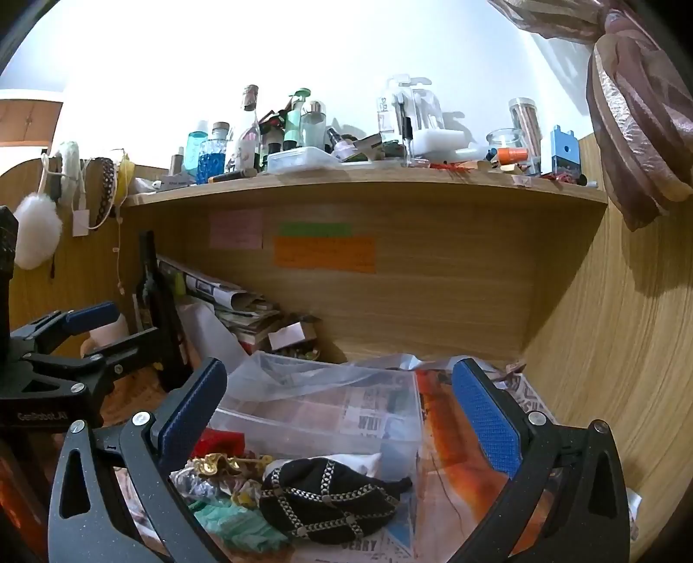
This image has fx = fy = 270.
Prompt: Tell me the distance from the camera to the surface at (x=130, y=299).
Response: Looks like 16.5 in.

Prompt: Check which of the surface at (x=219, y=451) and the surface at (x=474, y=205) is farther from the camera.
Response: The surface at (x=474, y=205), I'd say.

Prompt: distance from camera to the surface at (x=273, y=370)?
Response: Roughly 18.0 in from the viewpoint.

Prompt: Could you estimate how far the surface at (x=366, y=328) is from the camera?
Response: Depth: 20.6 in.

